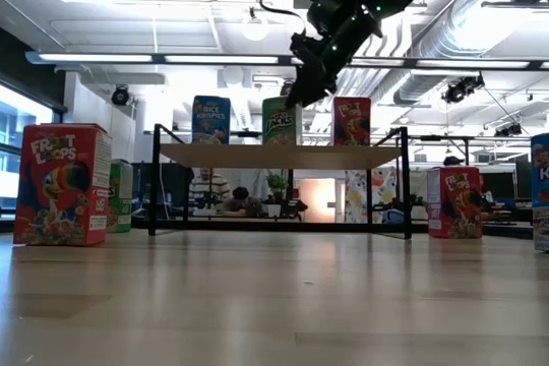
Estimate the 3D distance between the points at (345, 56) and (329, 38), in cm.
4.6
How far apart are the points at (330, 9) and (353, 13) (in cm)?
4.8
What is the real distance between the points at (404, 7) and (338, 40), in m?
0.127
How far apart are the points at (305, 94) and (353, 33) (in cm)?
13.6
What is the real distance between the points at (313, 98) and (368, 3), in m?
0.193
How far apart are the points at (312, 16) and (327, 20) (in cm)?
4.5
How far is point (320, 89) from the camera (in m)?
0.684
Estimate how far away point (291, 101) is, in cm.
64.0
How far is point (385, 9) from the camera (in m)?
0.593
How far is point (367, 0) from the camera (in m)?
0.586
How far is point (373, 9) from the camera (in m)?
0.591
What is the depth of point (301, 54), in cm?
56.7
